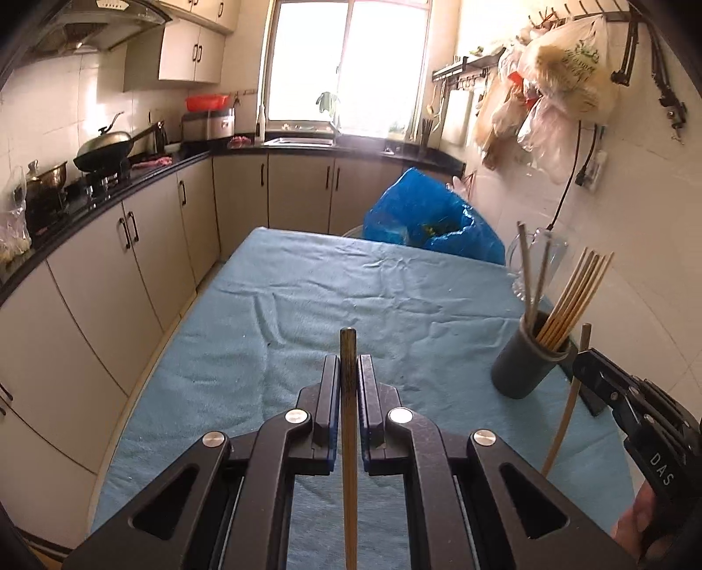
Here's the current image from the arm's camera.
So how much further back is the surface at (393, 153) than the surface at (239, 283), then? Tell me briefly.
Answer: Around 37.1 in deeper.
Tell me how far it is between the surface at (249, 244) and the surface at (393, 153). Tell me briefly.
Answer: Somewhere around 46.4 in.
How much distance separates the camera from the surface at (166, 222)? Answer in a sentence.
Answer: It's 39.7 in away.
